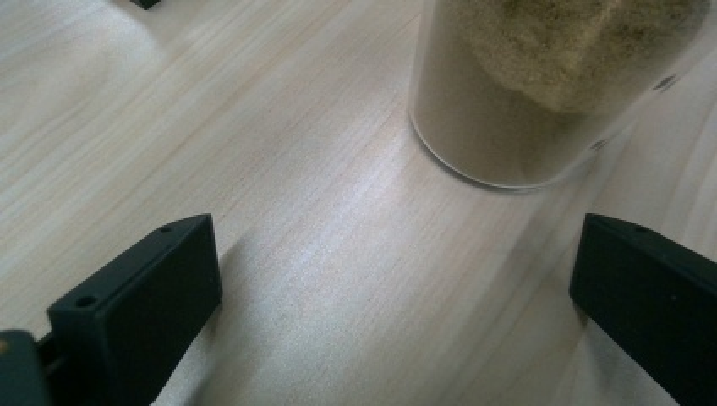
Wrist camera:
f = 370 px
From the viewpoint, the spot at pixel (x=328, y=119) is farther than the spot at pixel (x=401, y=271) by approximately 2 in.
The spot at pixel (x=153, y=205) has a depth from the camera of 6 in.
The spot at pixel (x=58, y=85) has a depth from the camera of 7 in.
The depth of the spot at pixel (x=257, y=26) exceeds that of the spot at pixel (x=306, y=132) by 1 in.
